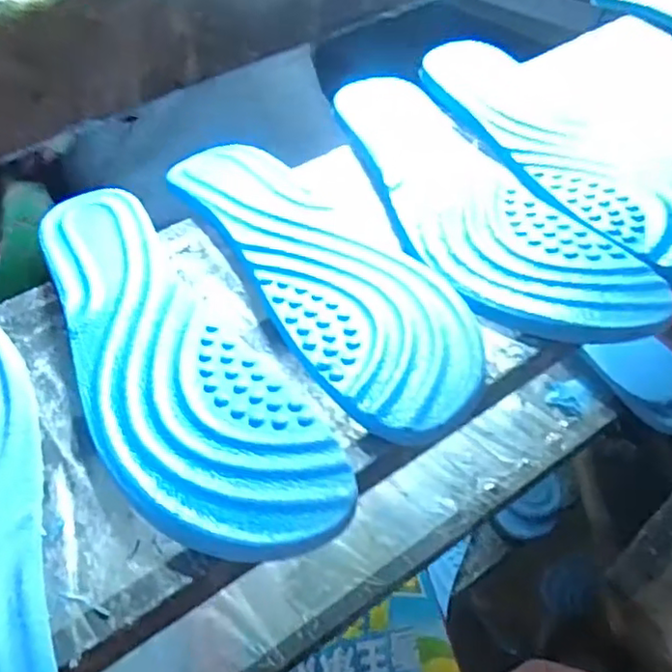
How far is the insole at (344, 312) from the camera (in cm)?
33.4
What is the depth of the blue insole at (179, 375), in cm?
30.1
